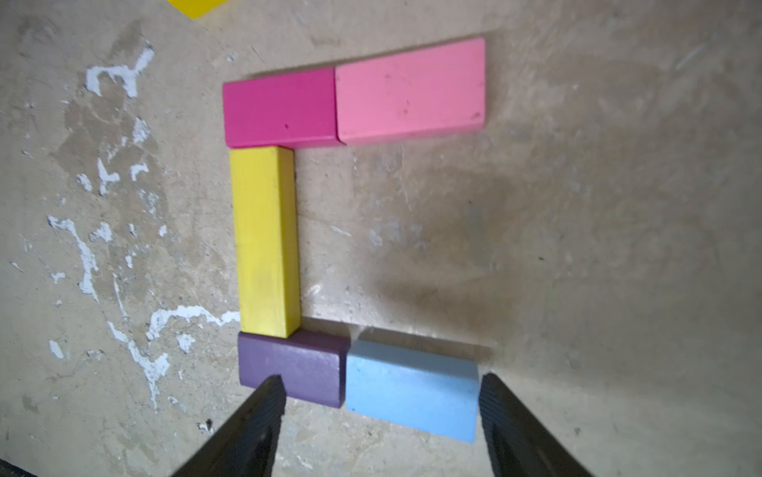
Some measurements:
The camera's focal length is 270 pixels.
You point straight at the pink block at [416, 93] after moving 0.6 in to the right and 3.5 in up.
You point straight at the long yellow block at [260, 166] after moving 2.3 in to the left and 2.3 in up.
